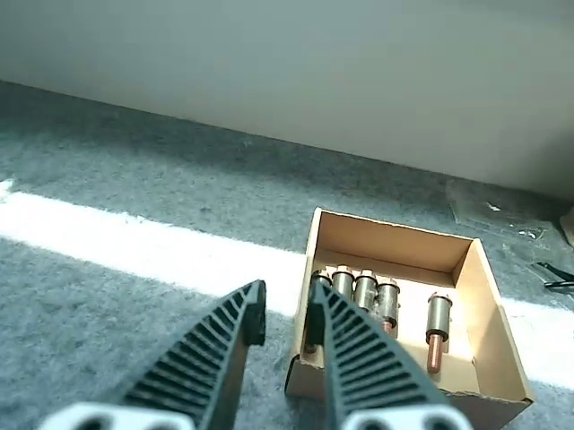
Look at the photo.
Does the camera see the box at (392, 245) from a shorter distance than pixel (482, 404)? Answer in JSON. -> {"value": false}
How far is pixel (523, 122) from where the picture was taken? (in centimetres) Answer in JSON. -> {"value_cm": 48.2}
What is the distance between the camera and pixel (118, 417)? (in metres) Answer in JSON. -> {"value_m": 0.070}
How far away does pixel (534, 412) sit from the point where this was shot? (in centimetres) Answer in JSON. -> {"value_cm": 29.9}
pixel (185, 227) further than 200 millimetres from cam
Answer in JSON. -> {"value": true}
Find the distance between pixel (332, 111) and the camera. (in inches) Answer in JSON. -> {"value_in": 20.1}
